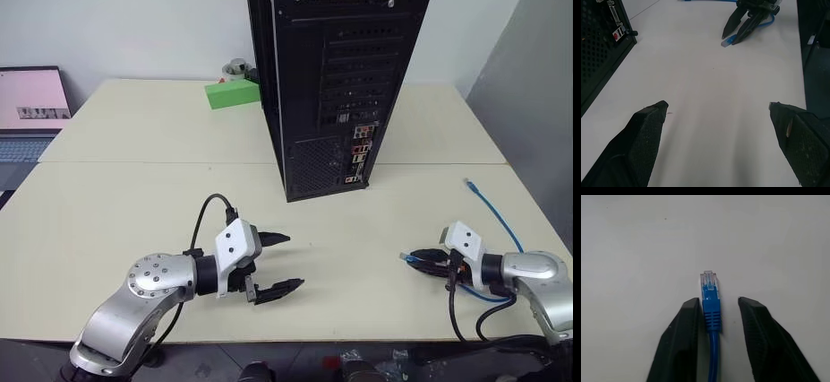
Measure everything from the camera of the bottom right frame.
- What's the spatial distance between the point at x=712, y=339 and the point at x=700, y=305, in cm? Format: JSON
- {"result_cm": 2.3}
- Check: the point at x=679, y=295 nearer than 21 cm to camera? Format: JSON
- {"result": true}
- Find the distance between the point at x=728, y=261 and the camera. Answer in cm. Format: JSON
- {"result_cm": 12.0}
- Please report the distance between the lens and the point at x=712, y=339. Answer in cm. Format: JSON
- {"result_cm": 8.7}
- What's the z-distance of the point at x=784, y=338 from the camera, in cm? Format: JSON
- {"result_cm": 6.2}
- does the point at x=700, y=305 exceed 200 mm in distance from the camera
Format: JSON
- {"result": false}
